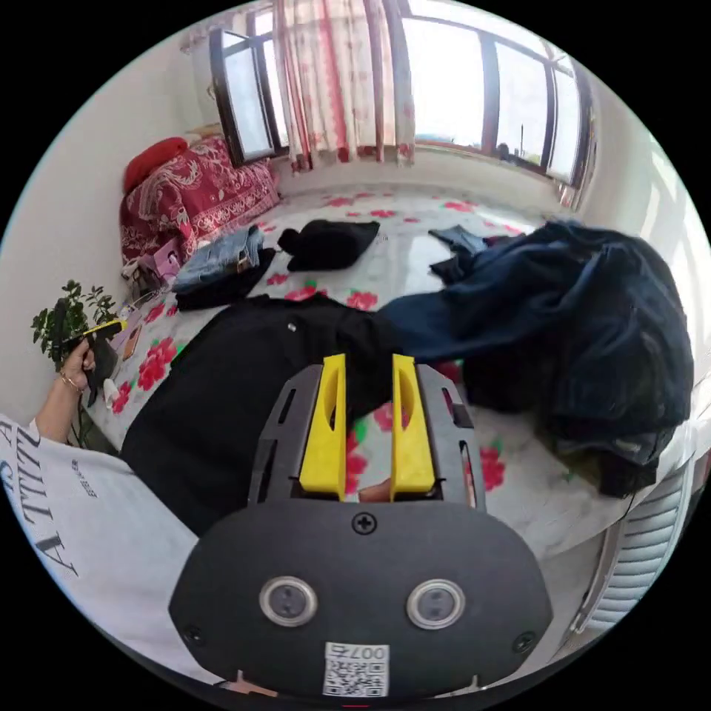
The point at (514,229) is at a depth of 100.5 centimeters.
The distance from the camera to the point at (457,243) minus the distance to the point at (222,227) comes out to -33.7 centimeters.
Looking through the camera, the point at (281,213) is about 136.1 centimeters away.
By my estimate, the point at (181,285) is 64.7 centimeters from the camera.
